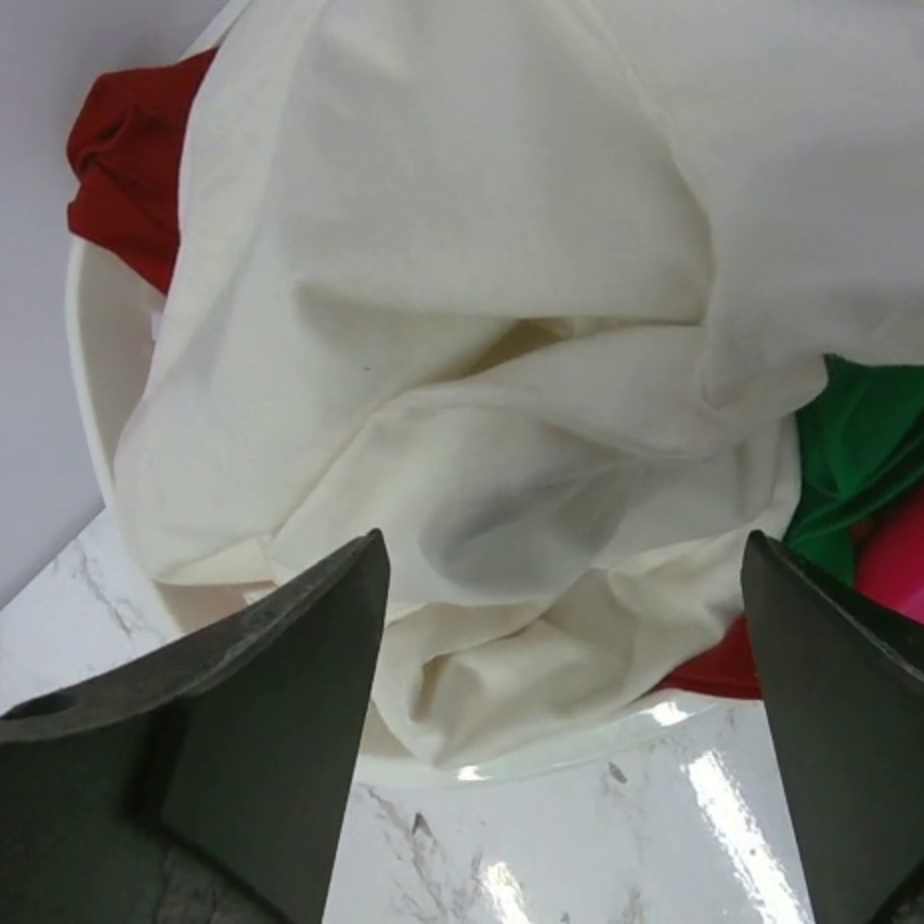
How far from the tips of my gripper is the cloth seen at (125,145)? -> 0.309 meters.
